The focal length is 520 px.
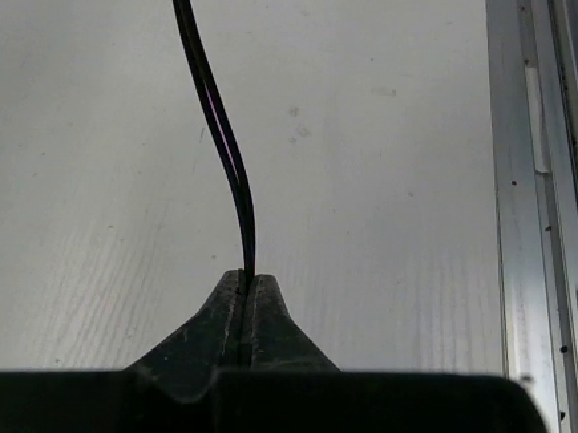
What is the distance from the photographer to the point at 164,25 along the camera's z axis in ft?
1.11

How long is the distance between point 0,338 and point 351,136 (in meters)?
0.20

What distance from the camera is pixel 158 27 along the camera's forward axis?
339 millimetres

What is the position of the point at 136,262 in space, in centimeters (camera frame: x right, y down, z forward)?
(-7.6, 2.3, 25.7)

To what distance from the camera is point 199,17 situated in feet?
1.11

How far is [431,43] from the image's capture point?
1.022 ft

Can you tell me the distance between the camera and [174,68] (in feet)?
1.05

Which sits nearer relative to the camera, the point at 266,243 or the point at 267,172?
the point at 266,243

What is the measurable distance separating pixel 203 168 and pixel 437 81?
0.14 metres

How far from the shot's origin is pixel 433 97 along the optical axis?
29.2 cm

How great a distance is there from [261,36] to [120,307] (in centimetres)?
18.6

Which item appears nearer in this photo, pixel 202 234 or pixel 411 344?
pixel 411 344

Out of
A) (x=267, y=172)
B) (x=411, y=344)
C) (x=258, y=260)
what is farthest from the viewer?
(x=267, y=172)

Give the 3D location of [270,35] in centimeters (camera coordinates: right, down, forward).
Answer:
(-1.2, -11.3, 32.6)

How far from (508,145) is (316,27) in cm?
13.6

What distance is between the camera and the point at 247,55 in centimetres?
31.9

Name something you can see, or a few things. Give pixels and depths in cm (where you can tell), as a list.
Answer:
- metal rail [526, 198]: 25.9 cm
- cord [211, 104]

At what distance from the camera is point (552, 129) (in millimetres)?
278
